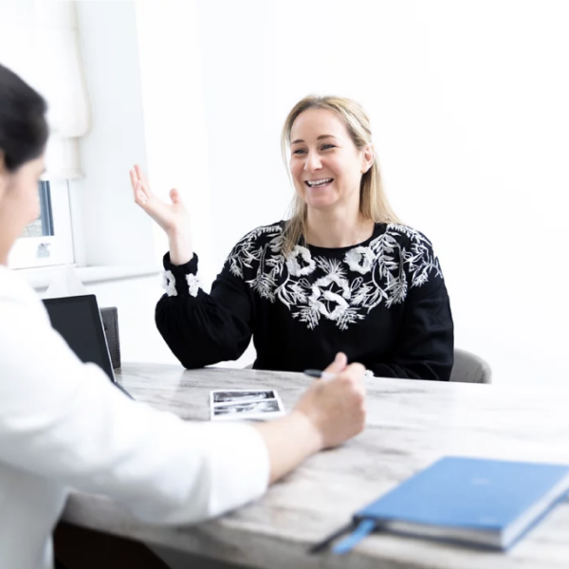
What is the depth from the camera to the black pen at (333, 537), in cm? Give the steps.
Opposite edges: (309, 553), (354, 523)
True span across the line of sight ≈ 6.2 cm
Apparent span = √((354 - 309)² + (553 - 523)²) = 54 px
Focal length ≈ 780 px
Depth = focal length × true span / apparent span = 780 × 6.2 / 54 = 89.6 cm
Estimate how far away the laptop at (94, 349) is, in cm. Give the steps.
Opposite edges: (93, 294), (130, 397)
True span across the line of sight ≈ 25.9 cm
Apparent span = √((130 - 93)² + (397 - 294)²) = 109 px
Depth = focal length × true span / apparent span = 780 × 25.9 / 109 = 185.3 cm
